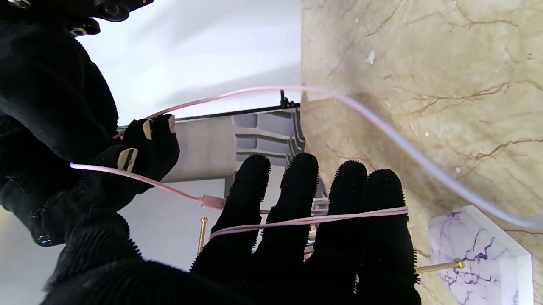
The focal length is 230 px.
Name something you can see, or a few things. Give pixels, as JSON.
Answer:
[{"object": "pale pink cable", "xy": [314, 219]}]

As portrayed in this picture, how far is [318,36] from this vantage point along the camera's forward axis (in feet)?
1.786

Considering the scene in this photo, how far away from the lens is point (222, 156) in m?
0.902

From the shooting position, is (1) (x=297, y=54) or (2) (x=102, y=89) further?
(1) (x=297, y=54)

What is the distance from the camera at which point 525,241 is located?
6.36 inches

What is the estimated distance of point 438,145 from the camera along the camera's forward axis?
23.1 centimetres

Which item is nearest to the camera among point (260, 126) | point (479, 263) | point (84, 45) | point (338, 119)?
point (479, 263)

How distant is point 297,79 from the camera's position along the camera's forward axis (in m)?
1.596

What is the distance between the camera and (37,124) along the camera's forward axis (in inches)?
3.90

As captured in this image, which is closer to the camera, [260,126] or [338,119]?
[338,119]

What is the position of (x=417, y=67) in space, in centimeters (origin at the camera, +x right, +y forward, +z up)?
(16.3, 24.6, 10.0)

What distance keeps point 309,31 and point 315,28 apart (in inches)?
2.11

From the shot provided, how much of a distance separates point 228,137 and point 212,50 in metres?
0.783

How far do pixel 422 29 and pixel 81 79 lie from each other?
295 mm

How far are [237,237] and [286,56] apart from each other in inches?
61.65

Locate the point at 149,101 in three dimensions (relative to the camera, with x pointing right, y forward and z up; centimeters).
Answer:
(-80.5, 160.7, 41.1)

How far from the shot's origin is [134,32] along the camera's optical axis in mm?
1336

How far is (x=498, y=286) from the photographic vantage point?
0.171m
